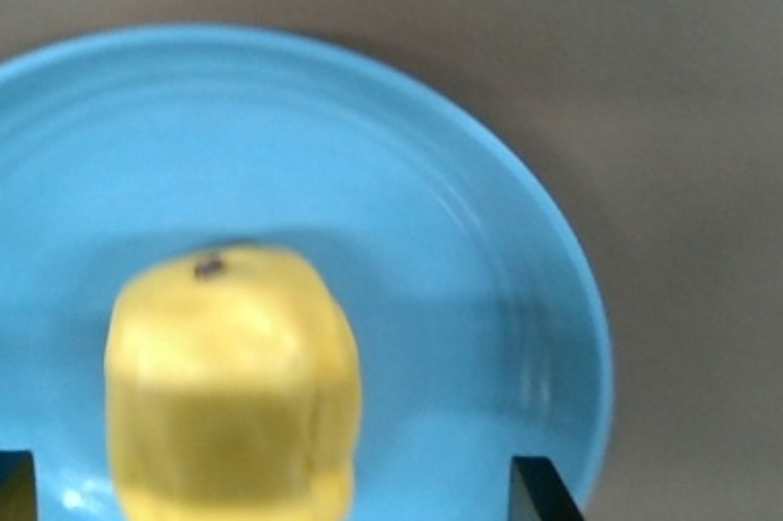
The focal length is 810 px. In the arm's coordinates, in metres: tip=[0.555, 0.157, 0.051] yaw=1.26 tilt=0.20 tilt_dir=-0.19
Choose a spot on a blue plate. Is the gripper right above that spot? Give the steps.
Blue plate: at (100, 156)
Spot straight below the gripper: (281, 442)
Offset right in the image ≈ -0.042 m
Offset up in the image ≈ 0.054 m
Image right, in the arm's axes = (cos(yaw), sin(yaw)) = (cos(1.26), sin(1.26)) = (0.306, 0.952)
Image up, in the arm's axes = (-sin(yaw), cos(yaw)) = (-0.952, 0.306)
Move = offset right * image right + offset up * image up = -0.042 * (0.306, 0.952) + 0.054 * (-0.952, 0.306) = (-0.064, -0.023) m
New position = tip + move = (0.555, 0.157) + (-0.064, -0.023) = (0.491, 0.134) m
Length of the move = sqrt((-0.064)^2 + (-0.023)^2) = 0.068 m
Lined up (within 0.02 m)? 0.068 >= 0.02, so no
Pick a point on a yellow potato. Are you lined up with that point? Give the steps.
Yellow potato: at (233, 368)
Spot straight below the gripper: (281, 442)
Offset right in the image ≈ -0.009 m
Offset up in the image ≈ 0.018 m
Image right, in the arm's axes = (cos(yaw), sin(yaw)) = (cos(1.26), sin(1.26)) = (0.306, 0.952)
Image up, in the arm's axes = (-sin(yaw), cos(yaw)) = (-0.952, 0.306)
Move = offset right * image right + offset up * image up = -0.009 * (0.306, 0.952) + 0.018 * (-0.952, 0.306) = (-0.020, -0.003) m
New position = tip + move = (0.555, 0.157) + (-0.020, -0.003) = (0.535, 0.154) m
Length of the move = sqrt((-0.020)^2 + (-0.003)^2) = 0.02022 m
Lined up (within 0.02 m)? 0.02022 >= 0.02, so no
